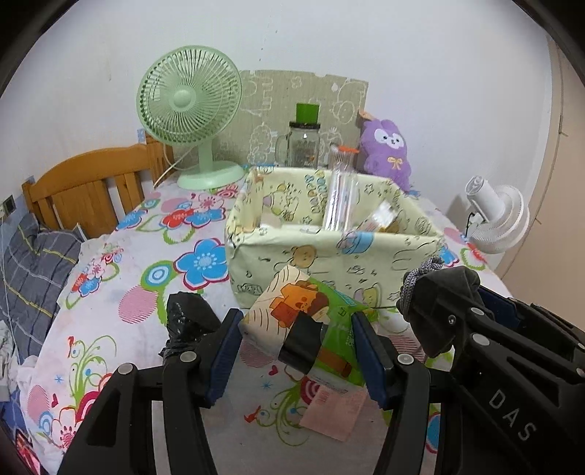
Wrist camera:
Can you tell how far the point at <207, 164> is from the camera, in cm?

about 48.4 cm

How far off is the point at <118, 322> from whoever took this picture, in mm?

about 188 mm

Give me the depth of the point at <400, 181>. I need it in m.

about 0.513 m

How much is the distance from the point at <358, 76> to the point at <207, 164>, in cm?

about 47.5 cm

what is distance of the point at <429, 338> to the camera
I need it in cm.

about 10.8 cm

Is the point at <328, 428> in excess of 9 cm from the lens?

yes

